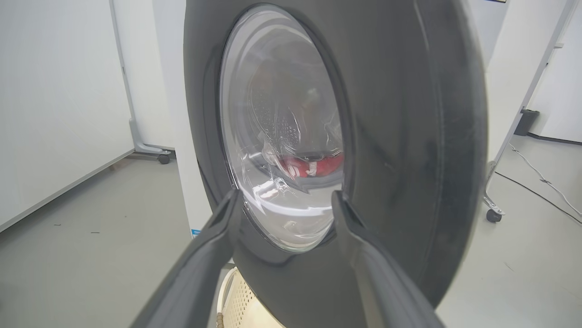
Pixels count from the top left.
The camera sees the spot at pixel (232, 304) at a depth of 454 mm.
Measured from the camera, the big black washing machine door at (399, 136) is 106 mm away.
The distance between the camera and the spot at pixel (434, 151) comes out to 95 mm.
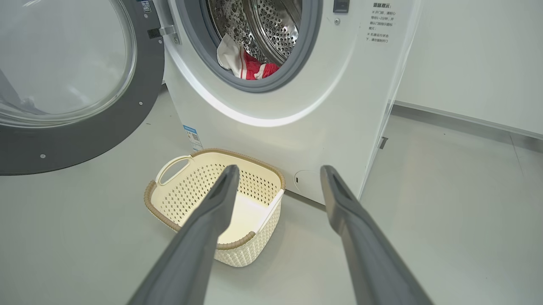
The camera sees the clothes at (252, 68) at a depth of 502 mm.
Measured from the camera, the spot at pixel (124, 99) is 455 mm away.
The distance between the camera and the spot at pixel (417, 74) comes out to 780 mm.
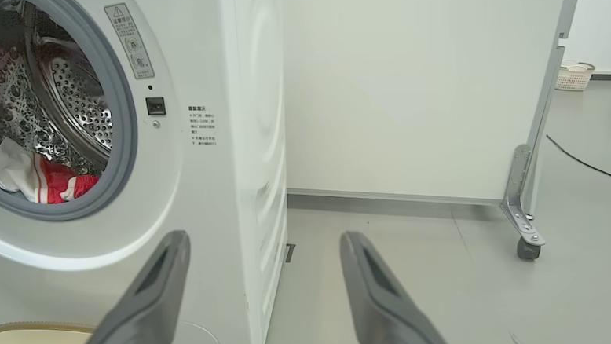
The camera sees the drum at (77, 97) at a depth of 738 mm.
Measured from the camera, the spot at pixel (261, 137) is 583 mm away.
The distance between the camera and the spot at pixel (104, 236) comes out to 521 mm.
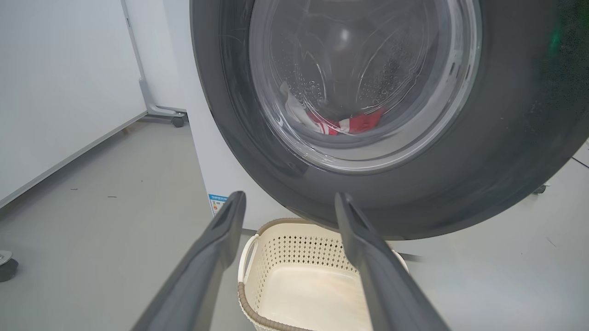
The camera sees the spot at pixel (433, 250) at a depth of 634 mm.
Measured from the camera, the clothes at (349, 125) are 451 mm away.
The distance between the camera and the spot at pixel (430, 14) comes out to 304 mm.
